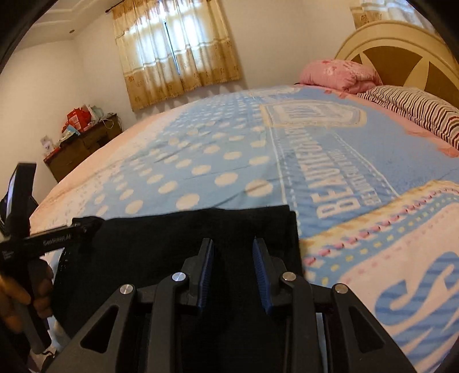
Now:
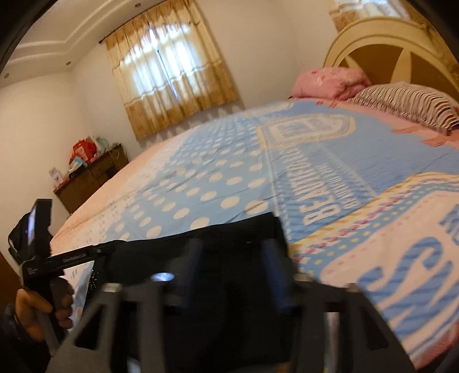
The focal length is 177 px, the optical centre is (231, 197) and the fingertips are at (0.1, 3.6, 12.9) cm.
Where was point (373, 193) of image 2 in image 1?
[394, 192]
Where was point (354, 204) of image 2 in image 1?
[376, 201]
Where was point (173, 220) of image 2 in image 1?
[157, 194]
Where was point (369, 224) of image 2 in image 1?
[393, 228]
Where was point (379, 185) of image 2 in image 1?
[400, 184]
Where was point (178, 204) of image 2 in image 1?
[165, 176]
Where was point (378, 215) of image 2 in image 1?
[402, 218]
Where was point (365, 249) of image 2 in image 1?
[389, 258]
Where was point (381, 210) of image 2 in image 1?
[405, 213]
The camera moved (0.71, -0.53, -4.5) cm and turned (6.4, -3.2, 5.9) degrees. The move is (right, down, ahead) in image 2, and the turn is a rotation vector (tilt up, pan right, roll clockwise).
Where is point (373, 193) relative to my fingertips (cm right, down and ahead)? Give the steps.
Same point in image 1: (394, 192)
Lens distortion: too large to triangulate
Estimated depth ≈ 16.2 cm
Right of the camera ≈ 17.2 cm
Down from the camera ≈ -0.4 cm
Offset = (right, down, depth) − fingertips = (17.2, -0.4, 16.2) − (0.1, 3.6, 12.9) = (17.1, -4.0, 3.3) cm
Would closing now pinch that exact spot? no
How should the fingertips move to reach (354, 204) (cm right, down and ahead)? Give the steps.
Same point in image 1: (376, 201)
Lens distortion: too large to triangulate
Estimated depth ≈ 16.7 cm
Right of the camera ≈ 14.2 cm
Down from the camera ≈ 0.8 cm
Offset = (right, down, depth) − fingertips = (14.2, 0.8, 16.7) − (0.1, 3.6, 12.9) = (14.1, -2.8, 3.8) cm
Would closing now pinch that exact spot? no
